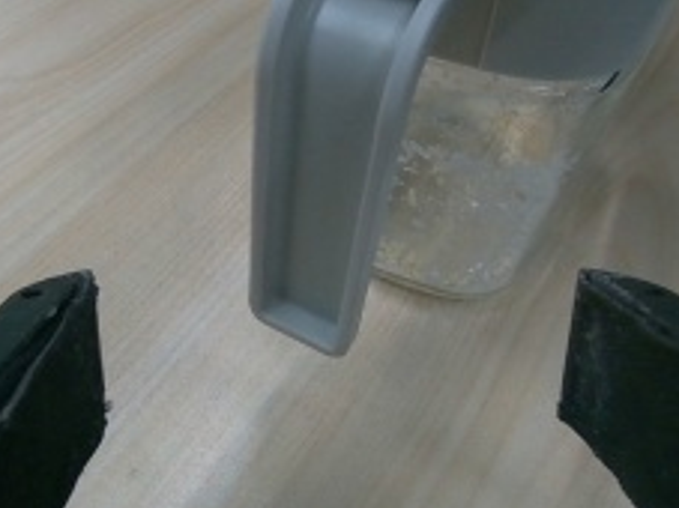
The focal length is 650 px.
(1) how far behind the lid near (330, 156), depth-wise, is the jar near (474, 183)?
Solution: 36 millimeters.
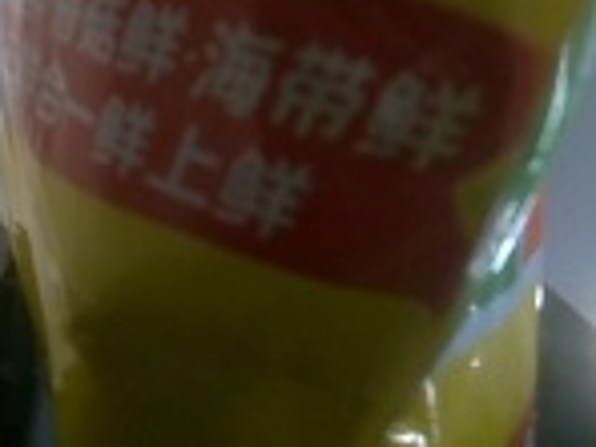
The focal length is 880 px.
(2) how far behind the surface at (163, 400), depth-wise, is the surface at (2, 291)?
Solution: 23 millimeters.
